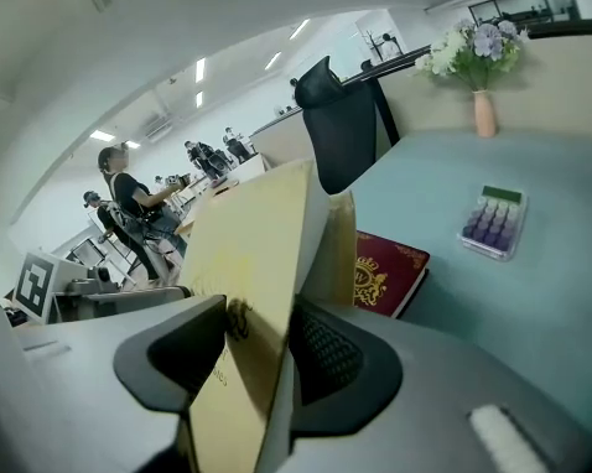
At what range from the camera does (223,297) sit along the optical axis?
0.322ft

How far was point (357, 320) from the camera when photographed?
3.03 inches

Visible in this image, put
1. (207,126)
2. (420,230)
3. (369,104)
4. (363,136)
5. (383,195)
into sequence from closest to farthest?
(420,230) < (383,195) < (369,104) < (363,136) < (207,126)

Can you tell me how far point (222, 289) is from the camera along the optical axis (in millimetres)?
112

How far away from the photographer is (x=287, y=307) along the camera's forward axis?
9.1cm

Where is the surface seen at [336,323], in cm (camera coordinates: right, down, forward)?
(1.7, 3.6, 7.6)

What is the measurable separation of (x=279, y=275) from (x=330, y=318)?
0.106ft

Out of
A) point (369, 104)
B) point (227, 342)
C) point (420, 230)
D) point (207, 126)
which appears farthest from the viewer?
point (207, 126)

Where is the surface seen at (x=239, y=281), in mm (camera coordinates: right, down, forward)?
(-32, 27, 106)

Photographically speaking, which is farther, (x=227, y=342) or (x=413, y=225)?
(x=413, y=225)

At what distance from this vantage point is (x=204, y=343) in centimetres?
7.8

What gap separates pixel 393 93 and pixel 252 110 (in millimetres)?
5057

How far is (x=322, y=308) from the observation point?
0.283 ft

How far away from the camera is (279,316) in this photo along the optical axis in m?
0.093

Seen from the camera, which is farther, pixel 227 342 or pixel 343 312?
pixel 227 342

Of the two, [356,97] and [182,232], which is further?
[182,232]

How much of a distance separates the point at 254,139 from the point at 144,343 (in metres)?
2.116

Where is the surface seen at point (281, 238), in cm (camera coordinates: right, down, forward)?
(-0.7, 0.1, 10.0)

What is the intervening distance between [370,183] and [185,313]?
1.778 feet

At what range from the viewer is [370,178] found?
0.526m

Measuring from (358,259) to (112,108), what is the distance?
2450 millimetres

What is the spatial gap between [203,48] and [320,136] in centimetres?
201.8

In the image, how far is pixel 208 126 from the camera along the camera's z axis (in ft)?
13.469
